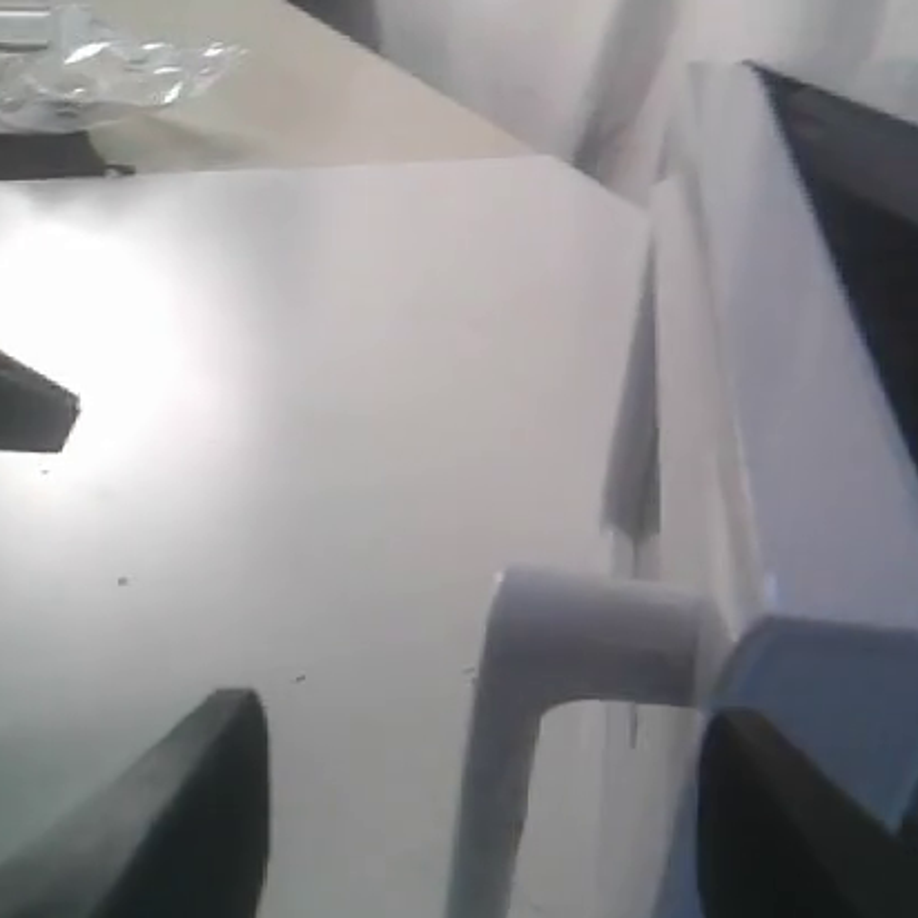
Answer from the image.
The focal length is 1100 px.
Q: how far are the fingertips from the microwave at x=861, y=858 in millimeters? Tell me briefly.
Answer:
I'd put it at 46 millimetres.
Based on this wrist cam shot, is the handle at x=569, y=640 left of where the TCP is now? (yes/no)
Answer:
no
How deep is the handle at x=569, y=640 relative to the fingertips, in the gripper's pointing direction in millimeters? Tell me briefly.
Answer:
About 38 millimetres, forward only.
